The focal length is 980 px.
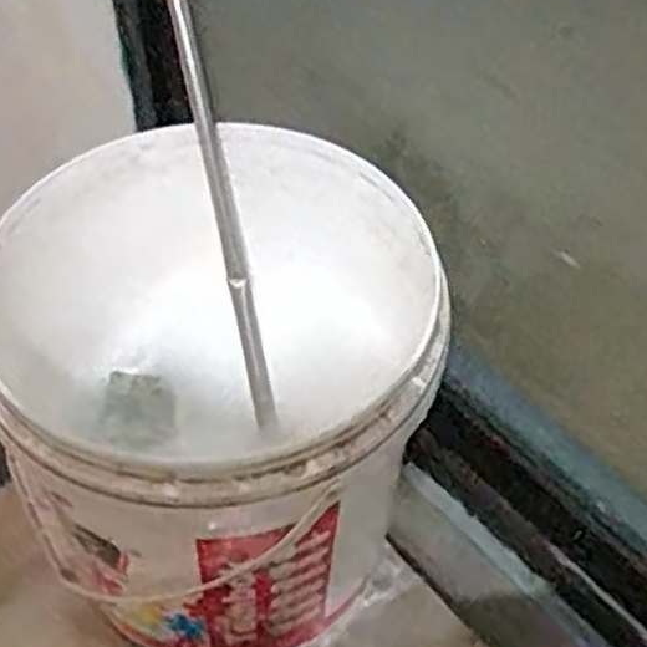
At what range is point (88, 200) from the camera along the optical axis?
72.1 cm

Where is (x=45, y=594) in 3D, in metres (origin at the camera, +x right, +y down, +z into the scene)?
(-0.252, 0.244, 0.888)

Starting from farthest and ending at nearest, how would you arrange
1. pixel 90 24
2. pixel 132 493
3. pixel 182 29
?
pixel 90 24
pixel 182 29
pixel 132 493

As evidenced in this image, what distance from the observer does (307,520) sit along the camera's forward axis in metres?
0.58

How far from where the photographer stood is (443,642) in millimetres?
790

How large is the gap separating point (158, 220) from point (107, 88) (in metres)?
0.51

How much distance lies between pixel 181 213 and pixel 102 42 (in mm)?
480

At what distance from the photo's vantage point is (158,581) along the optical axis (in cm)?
63.3

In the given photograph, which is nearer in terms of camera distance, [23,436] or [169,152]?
[23,436]

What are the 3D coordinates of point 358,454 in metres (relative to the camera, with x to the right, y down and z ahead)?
(0.019, 0.073, 0.562)

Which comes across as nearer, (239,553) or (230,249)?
(239,553)

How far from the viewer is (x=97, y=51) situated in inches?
45.96

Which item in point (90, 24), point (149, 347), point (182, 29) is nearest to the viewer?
point (182, 29)

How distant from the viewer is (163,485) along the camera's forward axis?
0.53m

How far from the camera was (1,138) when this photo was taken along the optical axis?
1182 mm

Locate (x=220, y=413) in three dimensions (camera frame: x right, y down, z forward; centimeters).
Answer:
(-9.6, 8.3, 90.5)

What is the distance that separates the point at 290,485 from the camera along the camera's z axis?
0.55 metres

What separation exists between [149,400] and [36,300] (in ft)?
0.41

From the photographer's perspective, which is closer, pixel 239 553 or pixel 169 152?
pixel 239 553

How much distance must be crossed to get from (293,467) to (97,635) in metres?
0.34

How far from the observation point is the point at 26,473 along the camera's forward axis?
0.71 meters

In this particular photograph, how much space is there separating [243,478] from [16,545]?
0.42 metres

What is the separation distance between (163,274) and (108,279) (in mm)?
49
